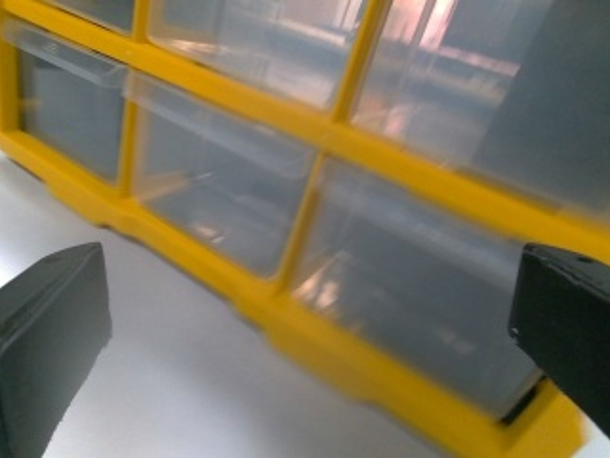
(1) Is pixel (437, 42) more in the foreground than pixel (342, 407)? Yes or no?
Solution: yes
(2) which one closer to camera, pixel (540, 182) or pixel (351, 275)?
Solution: pixel (540, 182)
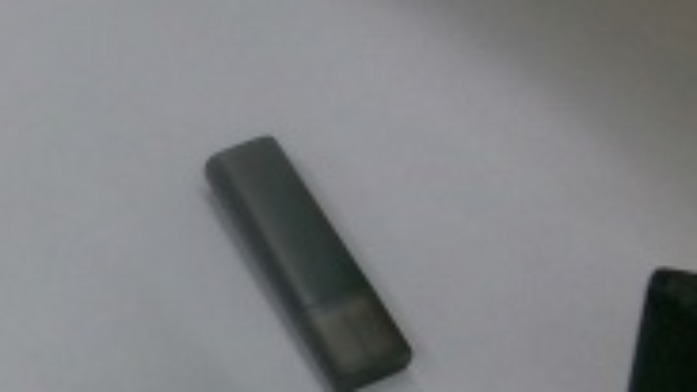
(3) Is pixel (569, 58) more in the foreground than pixel (577, 329)? Yes or no?
Solution: no
